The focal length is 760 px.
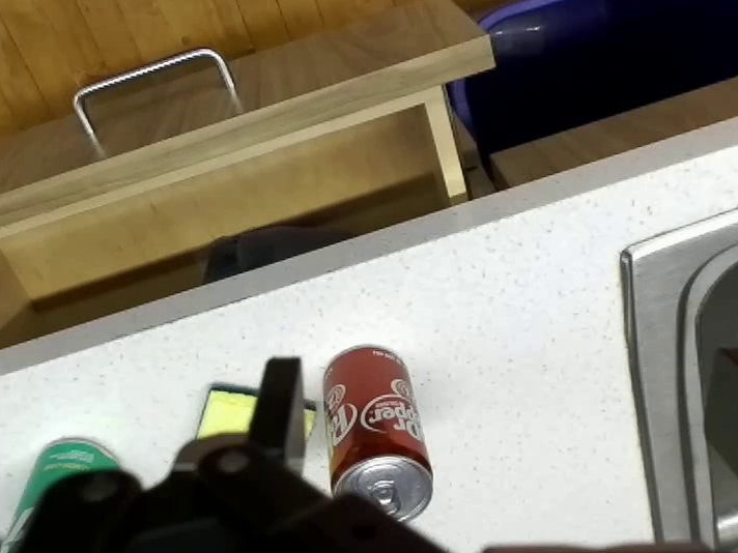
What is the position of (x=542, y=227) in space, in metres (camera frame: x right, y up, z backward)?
(0.105, 0.030, -0.464)

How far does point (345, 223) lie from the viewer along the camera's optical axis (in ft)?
1.932

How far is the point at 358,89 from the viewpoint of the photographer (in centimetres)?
47.7

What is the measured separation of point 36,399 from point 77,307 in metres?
0.142

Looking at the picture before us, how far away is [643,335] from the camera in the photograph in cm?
50.5

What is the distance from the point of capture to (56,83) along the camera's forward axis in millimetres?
1220

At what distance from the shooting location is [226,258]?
1.867 ft

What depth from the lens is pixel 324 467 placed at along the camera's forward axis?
1.767 feet

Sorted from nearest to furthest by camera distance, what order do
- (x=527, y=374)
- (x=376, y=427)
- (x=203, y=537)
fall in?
(x=203, y=537), (x=376, y=427), (x=527, y=374)

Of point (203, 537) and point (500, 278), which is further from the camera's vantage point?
point (500, 278)

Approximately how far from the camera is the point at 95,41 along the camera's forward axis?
1.193 metres

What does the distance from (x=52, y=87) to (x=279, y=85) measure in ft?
2.826

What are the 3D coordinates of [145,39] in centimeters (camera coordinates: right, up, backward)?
(-34.7, 36.8, -119.5)

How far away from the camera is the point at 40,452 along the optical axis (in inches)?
19.70

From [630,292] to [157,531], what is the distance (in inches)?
16.96

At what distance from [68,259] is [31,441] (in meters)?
0.168

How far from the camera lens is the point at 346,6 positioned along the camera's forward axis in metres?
1.195

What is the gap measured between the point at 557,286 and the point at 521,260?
0.032 metres

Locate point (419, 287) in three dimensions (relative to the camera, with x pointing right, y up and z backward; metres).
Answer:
(0.031, -0.007, -0.475)

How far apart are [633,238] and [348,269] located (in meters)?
0.178

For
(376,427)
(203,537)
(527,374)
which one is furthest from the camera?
(527,374)

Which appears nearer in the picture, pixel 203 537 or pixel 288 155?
pixel 203 537

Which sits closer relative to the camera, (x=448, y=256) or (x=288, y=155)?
(x=448, y=256)
